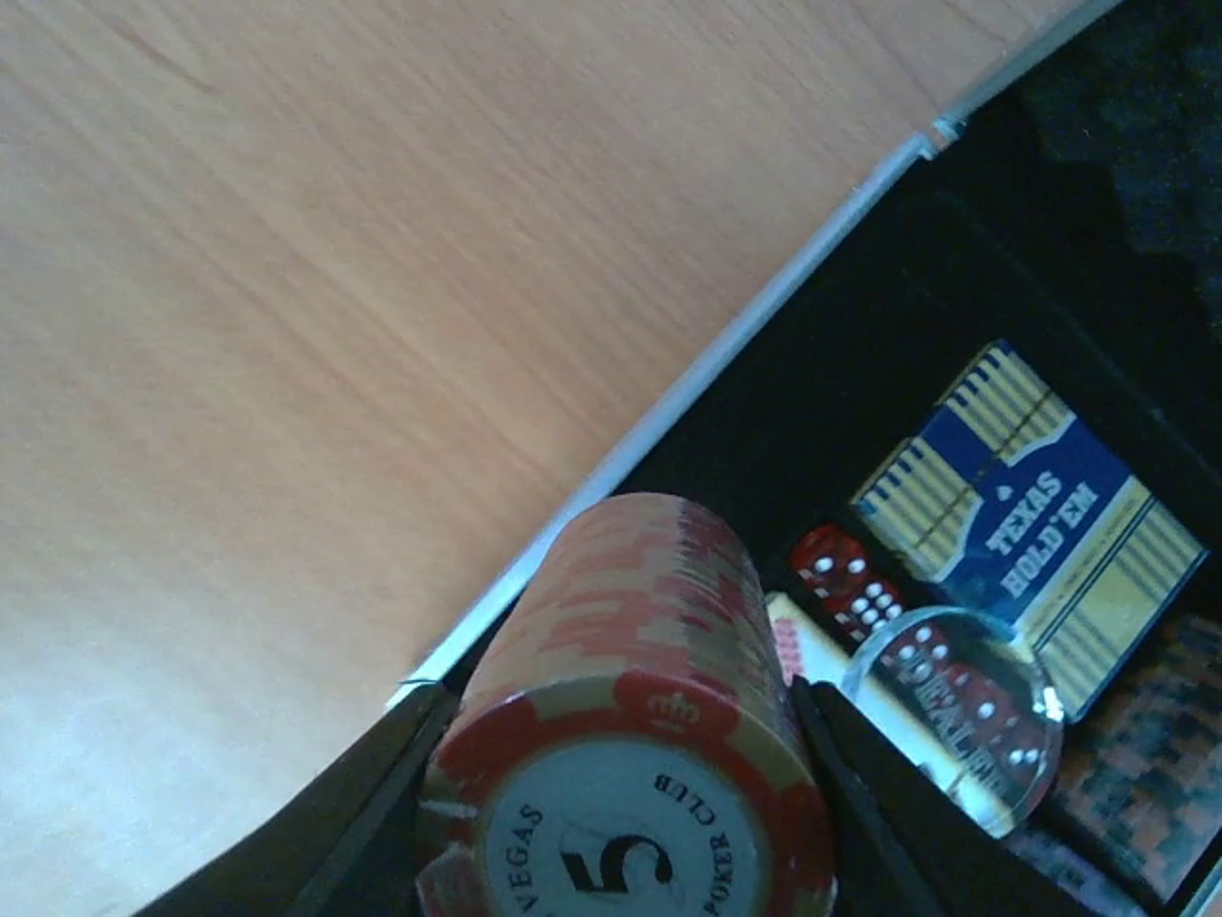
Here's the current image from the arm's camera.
Edge to edge, the blue-and-yellow card deck spans 3.5 inches.
The camera's distance to the blue-and-yellow card deck comes out to 8.2 inches.
